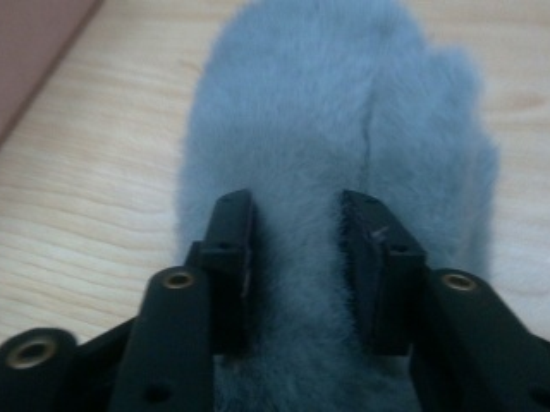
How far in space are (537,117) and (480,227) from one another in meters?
0.068

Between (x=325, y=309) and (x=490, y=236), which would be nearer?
(x=325, y=309)

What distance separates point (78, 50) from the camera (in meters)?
0.241

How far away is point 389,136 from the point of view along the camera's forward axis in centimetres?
14.6

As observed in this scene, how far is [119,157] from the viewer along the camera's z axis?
0.640ft

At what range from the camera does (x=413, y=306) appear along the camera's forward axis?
0.077m

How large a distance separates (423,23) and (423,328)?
0.201 meters

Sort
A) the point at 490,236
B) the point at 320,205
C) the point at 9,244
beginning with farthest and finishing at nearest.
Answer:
the point at 9,244
the point at 490,236
the point at 320,205

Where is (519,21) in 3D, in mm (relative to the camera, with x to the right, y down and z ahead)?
(133, -100, 207)

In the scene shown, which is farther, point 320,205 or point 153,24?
point 153,24

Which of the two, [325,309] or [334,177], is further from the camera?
[334,177]

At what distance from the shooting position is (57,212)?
0.183 metres

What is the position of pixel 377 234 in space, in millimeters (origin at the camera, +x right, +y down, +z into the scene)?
(22, 6, 83)

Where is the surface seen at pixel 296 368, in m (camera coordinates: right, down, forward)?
(0.005, 0.039, 0.089)

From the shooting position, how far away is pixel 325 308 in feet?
0.314

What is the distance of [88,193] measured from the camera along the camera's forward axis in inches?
7.33

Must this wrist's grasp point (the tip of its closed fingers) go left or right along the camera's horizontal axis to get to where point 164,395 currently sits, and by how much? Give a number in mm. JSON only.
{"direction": "left", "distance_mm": 18}

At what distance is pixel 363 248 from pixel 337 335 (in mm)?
23

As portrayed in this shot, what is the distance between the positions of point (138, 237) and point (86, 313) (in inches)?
1.53

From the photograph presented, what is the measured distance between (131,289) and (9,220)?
8.2 centimetres

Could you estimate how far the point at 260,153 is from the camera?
0.141 metres

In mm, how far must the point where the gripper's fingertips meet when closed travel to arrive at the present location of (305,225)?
5

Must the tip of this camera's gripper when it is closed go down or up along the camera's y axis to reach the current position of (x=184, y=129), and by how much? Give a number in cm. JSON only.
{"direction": "up", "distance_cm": 4.8}

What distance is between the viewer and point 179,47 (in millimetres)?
230

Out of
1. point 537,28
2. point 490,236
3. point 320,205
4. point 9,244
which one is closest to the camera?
point 320,205

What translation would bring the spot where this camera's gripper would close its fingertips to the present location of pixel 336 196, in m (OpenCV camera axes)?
(0.016, -0.010, 0.010)

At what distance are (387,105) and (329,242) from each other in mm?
76
